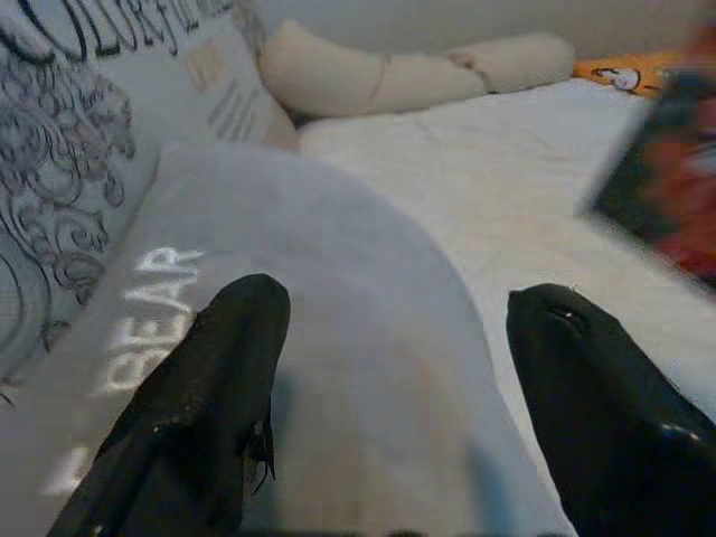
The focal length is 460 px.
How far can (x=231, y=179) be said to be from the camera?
0.807 ft

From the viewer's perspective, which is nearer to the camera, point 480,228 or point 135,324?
point 135,324

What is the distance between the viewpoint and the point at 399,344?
0.554ft

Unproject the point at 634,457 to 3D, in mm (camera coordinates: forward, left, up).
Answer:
(62, -38, -26)

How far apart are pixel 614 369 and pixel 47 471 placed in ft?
0.426

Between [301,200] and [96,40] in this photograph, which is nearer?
[301,200]

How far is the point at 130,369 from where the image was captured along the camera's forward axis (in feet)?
0.451

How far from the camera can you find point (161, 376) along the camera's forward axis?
0.220 feet

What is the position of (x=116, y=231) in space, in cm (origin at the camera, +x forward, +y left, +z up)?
(26.3, 14.1, 2.4)

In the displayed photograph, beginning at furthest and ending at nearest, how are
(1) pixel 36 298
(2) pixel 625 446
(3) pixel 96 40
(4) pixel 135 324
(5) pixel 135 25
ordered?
(5) pixel 135 25 → (3) pixel 96 40 → (1) pixel 36 298 → (4) pixel 135 324 → (2) pixel 625 446

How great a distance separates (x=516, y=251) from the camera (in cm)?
51.0

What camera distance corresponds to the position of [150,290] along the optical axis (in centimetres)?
16.6

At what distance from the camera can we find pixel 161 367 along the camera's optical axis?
0.069 meters

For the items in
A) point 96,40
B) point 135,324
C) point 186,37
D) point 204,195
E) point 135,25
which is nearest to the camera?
point 135,324

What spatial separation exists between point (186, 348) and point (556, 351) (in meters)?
0.063

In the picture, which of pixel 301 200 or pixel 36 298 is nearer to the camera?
pixel 36 298

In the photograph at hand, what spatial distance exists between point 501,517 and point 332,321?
0.081 m

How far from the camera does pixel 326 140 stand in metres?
0.941

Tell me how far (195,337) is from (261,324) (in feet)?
0.042

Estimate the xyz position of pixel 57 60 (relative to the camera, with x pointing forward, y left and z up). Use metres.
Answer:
(0.265, 0.178, 0.124)

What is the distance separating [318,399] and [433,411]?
41 millimetres

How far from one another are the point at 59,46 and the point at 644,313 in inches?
19.09

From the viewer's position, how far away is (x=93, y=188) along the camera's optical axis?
0.257m
